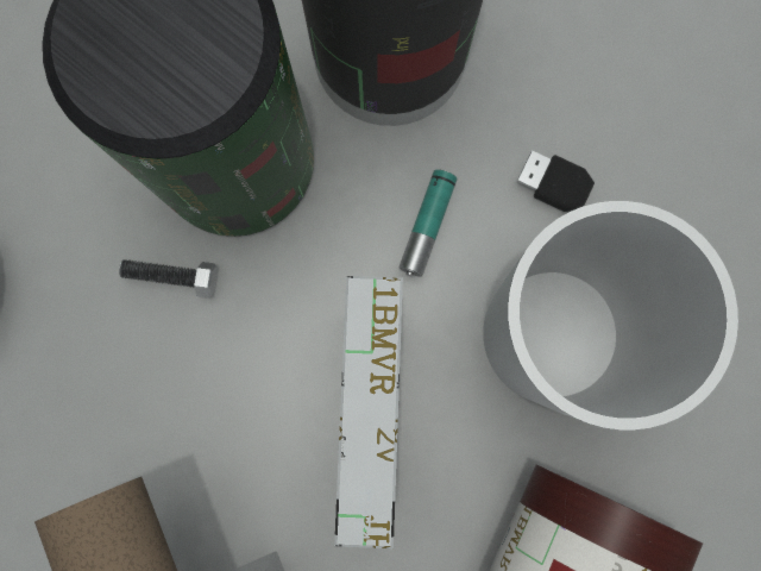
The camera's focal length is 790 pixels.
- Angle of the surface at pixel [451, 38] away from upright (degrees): 0
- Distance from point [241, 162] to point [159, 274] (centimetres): 10
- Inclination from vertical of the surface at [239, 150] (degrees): 0
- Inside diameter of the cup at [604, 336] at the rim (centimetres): 6
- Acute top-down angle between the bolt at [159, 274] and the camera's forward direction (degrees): 83
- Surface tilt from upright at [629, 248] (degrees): 3
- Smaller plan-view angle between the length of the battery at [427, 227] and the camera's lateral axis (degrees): 70
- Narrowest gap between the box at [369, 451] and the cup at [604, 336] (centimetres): 3
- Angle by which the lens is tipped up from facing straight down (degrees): 7
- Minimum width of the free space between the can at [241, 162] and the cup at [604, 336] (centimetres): 8
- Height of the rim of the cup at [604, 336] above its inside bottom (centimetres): 9
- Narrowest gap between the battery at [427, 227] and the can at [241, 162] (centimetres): 5
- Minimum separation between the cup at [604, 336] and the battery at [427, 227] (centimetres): 3
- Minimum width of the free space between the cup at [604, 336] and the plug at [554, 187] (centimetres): 2
